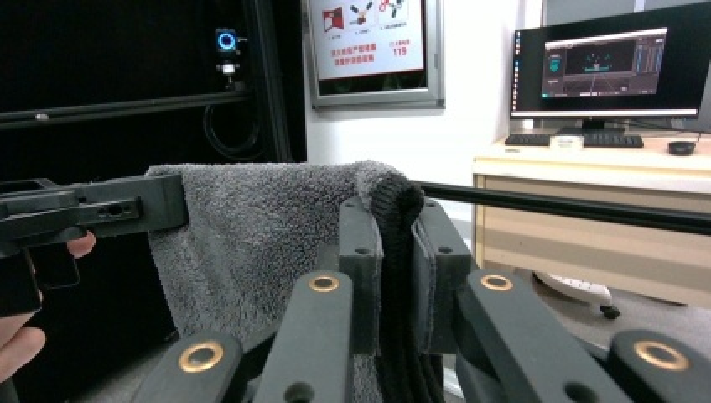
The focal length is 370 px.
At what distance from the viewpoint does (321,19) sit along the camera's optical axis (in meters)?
1.473

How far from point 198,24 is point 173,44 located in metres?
0.126

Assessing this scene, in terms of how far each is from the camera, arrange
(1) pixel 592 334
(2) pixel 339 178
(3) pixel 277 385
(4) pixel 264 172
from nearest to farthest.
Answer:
(3) pixel 277 385 < (2) pixel 339 178 < (4) pixel 264 172 < (1) pixel 592 334

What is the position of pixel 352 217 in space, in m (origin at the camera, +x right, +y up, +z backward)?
(0.000, -0.004, -0.094)

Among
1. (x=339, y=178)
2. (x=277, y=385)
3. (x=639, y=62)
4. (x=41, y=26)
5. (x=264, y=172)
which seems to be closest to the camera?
(x=277, y=385)

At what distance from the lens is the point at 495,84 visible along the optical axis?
141.8 cm

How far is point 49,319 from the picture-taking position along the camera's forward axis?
114.4 centimetres

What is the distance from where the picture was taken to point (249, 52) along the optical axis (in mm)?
1367

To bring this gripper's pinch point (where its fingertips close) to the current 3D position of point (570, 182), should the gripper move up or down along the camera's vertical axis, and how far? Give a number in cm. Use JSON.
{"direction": "up", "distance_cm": 6.6}

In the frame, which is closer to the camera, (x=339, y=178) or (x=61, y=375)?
(x=339, y=178)

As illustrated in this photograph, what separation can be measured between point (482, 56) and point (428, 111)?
27.0 cm

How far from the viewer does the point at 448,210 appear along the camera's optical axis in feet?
4.658

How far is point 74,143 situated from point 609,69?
180.6 centimetres

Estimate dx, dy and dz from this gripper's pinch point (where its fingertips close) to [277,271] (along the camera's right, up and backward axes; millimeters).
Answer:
(-38, -20, -27)

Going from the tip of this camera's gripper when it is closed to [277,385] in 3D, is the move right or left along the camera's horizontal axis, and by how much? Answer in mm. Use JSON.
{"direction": "left", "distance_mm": 19}

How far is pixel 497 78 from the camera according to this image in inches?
56.26

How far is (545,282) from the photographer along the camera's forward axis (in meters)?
1.703

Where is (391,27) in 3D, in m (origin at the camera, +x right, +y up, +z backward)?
(0.133, 0.626, -1.313)

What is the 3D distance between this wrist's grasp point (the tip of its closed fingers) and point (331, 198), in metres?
0.020

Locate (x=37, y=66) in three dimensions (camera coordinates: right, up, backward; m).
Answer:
(-0.827, 0.351, -0.944)

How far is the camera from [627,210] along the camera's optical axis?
80.6 centimetres

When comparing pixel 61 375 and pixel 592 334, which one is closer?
pixel 61 375

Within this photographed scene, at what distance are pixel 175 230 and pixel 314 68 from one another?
4.865ft

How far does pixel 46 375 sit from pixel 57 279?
4.572 feet

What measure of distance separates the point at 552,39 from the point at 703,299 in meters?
1.017

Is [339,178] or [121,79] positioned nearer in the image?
[339,178]

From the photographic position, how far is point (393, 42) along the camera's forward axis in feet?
4.347
